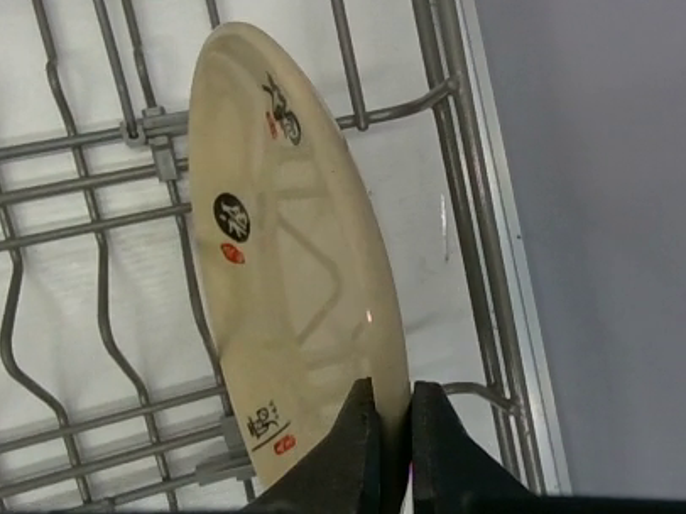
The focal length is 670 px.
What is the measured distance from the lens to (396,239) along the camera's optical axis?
0.274m

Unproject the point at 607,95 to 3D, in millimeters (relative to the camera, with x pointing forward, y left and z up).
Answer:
(233, -95, 58)

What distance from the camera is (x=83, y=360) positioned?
0.829ft

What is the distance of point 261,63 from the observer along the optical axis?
16.0cm

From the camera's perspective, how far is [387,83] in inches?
10.67

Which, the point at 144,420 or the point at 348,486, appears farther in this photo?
the point at 144,420

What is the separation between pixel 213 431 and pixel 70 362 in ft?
0.192

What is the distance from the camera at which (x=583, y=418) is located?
294 millimetres

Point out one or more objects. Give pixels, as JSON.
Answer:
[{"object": "grey wire dish rack", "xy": [435, 102]}, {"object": "cream round ceramic plate", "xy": [294, 246]}]

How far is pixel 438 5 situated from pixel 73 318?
0.184 m

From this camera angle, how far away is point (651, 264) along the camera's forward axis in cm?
23.1

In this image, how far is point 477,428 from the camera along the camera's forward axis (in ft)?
0.929

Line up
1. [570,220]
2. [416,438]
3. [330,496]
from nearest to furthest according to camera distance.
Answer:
[330,496] → [416,438] → [570,220]

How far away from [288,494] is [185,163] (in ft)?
0.626

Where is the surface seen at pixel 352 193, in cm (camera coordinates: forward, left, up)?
(13.4, -0.2, 1.2)

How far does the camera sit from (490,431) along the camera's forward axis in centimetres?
28.5

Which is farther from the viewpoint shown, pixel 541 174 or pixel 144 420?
pixel 541 174

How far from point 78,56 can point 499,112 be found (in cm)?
17.4
